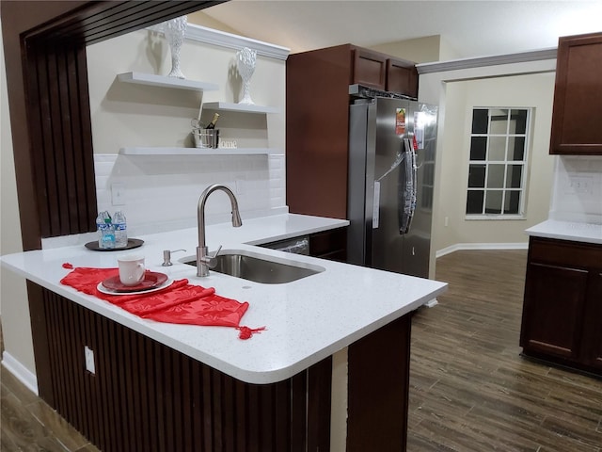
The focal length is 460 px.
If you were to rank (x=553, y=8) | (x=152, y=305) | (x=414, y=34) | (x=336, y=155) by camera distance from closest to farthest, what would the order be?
(x=152, y=305), (x=336, y=155), (x=553, y=8), (x=414, y=34)

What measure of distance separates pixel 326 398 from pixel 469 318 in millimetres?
2747

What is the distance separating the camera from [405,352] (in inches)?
69.6

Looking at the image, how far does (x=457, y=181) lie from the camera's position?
20.7 ft

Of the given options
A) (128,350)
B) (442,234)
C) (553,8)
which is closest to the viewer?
(128,350)

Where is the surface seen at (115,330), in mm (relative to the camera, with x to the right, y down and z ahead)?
(-763, 431, 1877)

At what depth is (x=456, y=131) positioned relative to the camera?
605cm

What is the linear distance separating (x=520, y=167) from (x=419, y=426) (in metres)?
5.32

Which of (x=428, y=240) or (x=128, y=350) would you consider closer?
(x=128, y=350)

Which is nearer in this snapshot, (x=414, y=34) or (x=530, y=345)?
(x=530, y=345)

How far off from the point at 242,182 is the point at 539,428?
2.37 meters

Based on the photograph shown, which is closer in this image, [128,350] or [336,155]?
[128,350]

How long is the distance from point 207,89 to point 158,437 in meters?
2.00

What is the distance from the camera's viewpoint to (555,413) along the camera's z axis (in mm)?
2441

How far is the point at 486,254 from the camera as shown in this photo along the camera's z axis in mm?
6262

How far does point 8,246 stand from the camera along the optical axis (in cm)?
261

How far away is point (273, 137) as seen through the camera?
3.58 meters

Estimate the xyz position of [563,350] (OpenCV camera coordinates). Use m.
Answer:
(1.67, 0.79, 2.90)

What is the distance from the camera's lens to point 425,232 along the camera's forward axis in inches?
154

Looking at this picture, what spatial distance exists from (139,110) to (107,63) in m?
0.30

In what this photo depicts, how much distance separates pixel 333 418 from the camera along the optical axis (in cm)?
149

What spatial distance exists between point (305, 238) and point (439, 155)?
5.88ft

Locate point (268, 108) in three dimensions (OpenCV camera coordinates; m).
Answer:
(-0.23, -0.83, 3.26)
